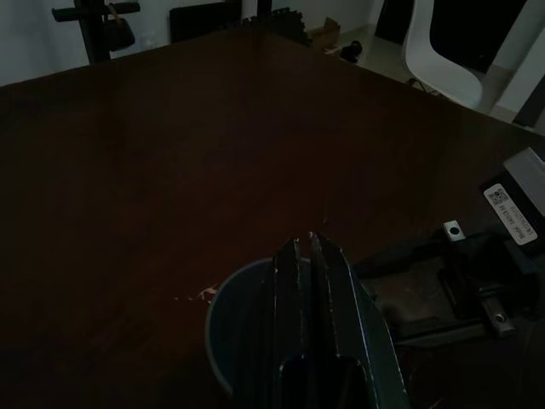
Question: Camera distance of pixel [382, 355]?
(1) 0.109 m
(2) 0.067 m
(3) 0.025 m
(4) 0.041 m
Answer: (2)

Question: Camera distance of pixel [145, 277]?
(1) 0.238 m
(2) 0.111 m
Answer: (1)

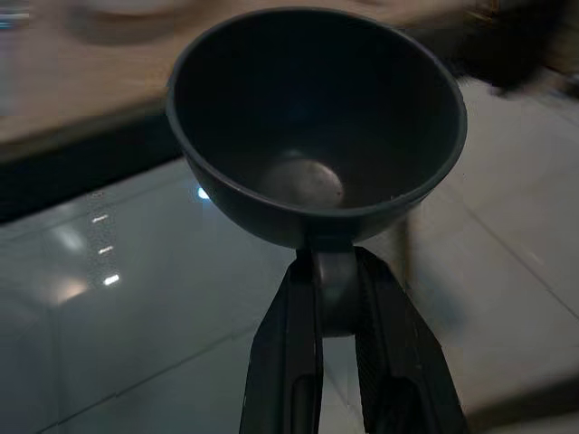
Question: Camera distance of pixel [261, 159]?
(1) 0.032 m
(2) 0.176 m
(3) 0.056 m
(4) 0.100 m
Answer: (2)

Question: Camera distance of pixel [462, 218]?
(1) 2.575 m
(2) 1.601 m
(3) 0.619 m
(4) 0.995 m
Answer: (4)

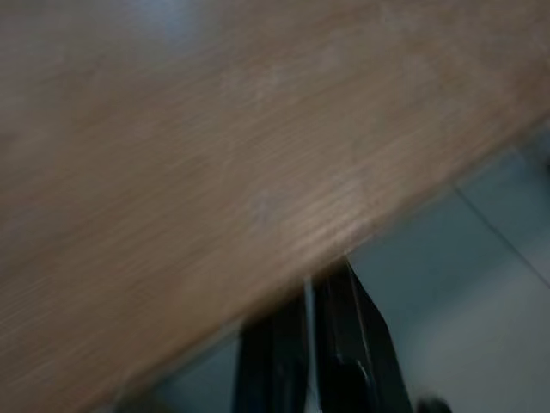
Question: Camera distance of pixel [261, 215]?
(1) 0.069 m
(2) 0.039 m
Answer: (1)

Question: Camera distance of pixel [285, 187]?
(1) 0.015 m
(2) 0.033 m
(3) 0.007 m
(4) 0.071 m
Answer: (4)

